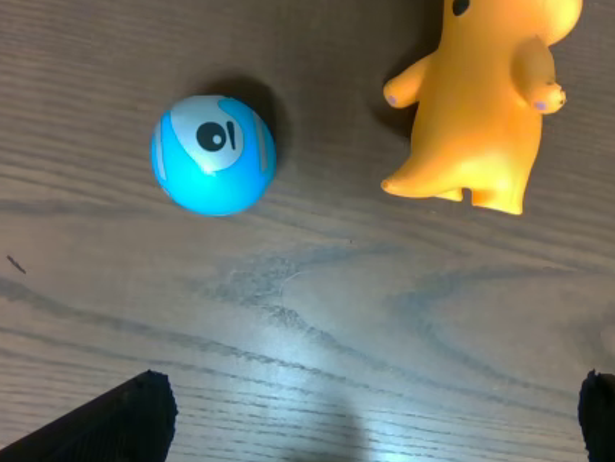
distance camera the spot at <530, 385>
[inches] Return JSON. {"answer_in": 10.6}
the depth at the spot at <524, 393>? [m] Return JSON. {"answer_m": 0.269}
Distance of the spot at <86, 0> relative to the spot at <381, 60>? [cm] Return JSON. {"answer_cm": 16.4}
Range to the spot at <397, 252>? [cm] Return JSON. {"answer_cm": 27.0}
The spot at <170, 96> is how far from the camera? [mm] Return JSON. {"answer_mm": 274}
